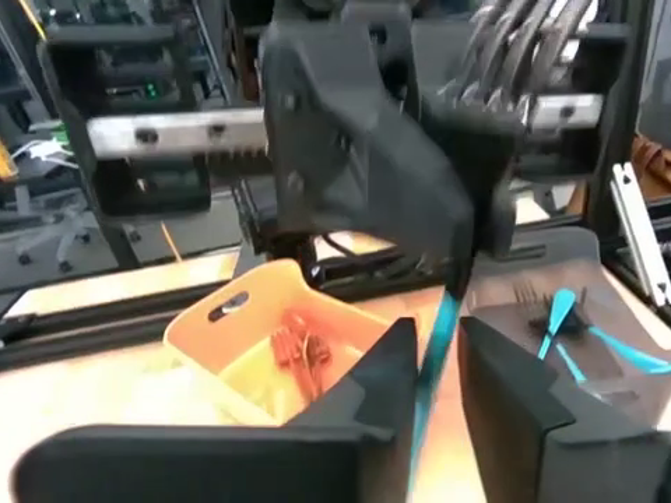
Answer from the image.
[request] Considering only vertical motion in the image, which direction moves the gripper toward the orange container located at [263, 343]? Return JSON.
[reply] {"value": "down"}
[request] Is rightward gripper motion going to take it toward the orange container located at [263, 343]? Return JSON.
[reply] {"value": false}
[request] From the viewpoint of the camera, is the orange container located at [263, 343] to the right or left of the grey container located at [599, 281]? Return JSON.
[reply] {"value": "left"}
